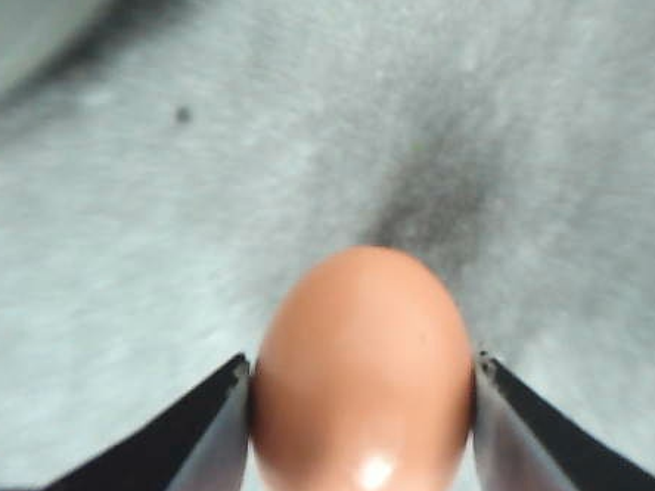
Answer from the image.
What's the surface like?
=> It's a pale grey surface with darker, shadowy patches.
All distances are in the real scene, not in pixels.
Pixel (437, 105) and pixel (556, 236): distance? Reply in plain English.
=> I get 4.1 centimetres.
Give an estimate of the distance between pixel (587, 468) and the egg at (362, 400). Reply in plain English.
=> It's about 3.5 centimetres.
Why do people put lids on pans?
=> A lid keeps heat and steam in, so food cooks faster and splashes less.
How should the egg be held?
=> Grip it gently and evenly on both sides, because the shell can crack if squeezed too hard.
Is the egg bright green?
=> No, it's orange-brown.
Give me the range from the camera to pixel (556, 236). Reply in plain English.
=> Roughly 15.1 centimetres from the viewpoint.
